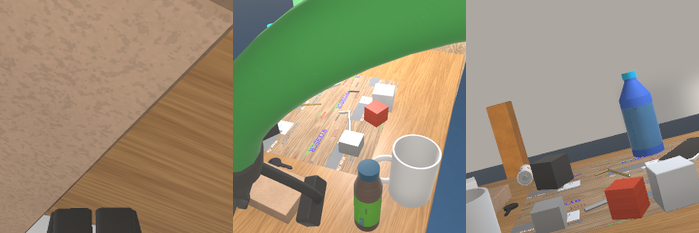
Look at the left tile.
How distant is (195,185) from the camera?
14.3 cm

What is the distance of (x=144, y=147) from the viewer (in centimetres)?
12.9

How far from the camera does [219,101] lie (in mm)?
103

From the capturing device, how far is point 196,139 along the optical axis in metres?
0.12

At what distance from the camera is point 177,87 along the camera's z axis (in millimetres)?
102

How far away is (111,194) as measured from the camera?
0.550 feet

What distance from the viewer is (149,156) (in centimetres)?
13.4
